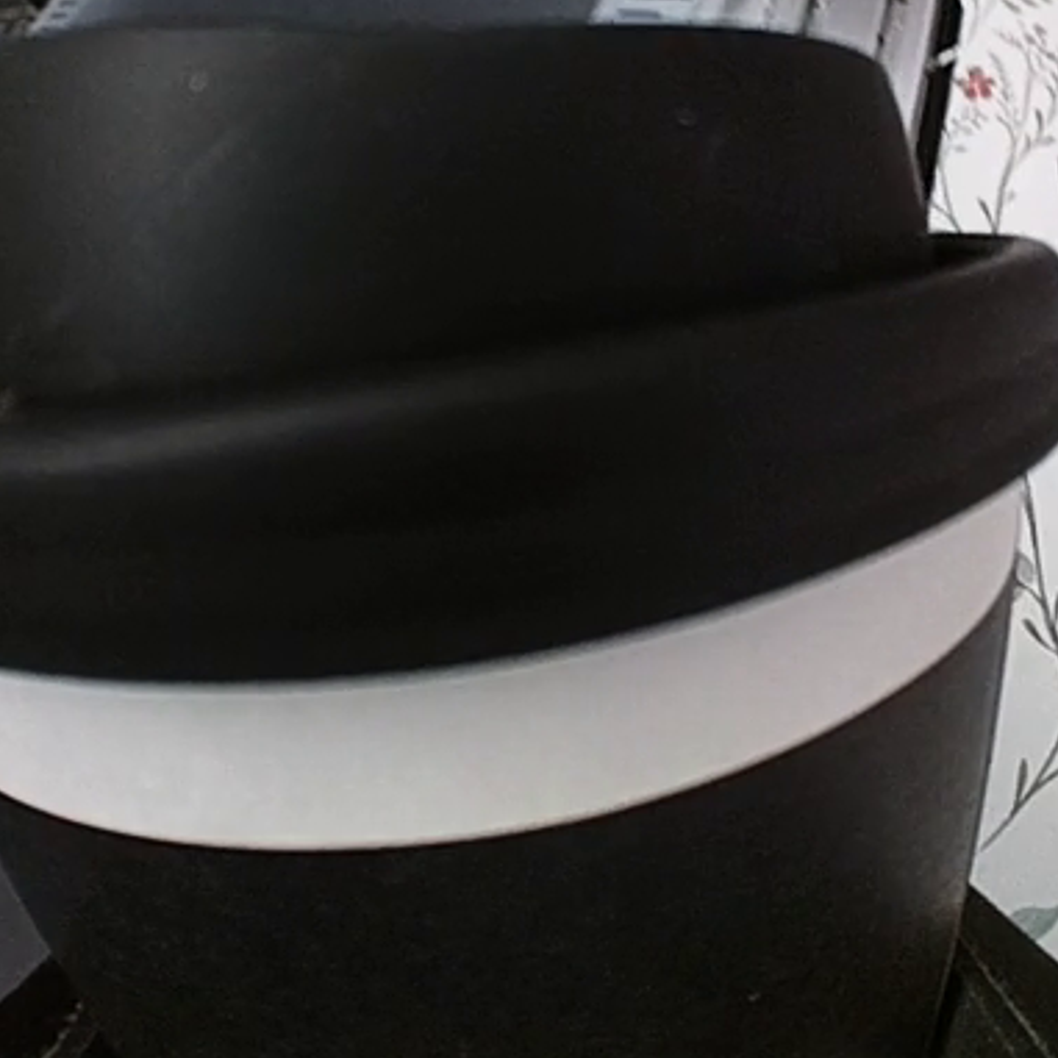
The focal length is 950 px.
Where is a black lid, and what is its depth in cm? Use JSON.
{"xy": [342, 354], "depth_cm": 4.1}
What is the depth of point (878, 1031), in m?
0.061
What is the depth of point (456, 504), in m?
0.038
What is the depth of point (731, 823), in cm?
4.7
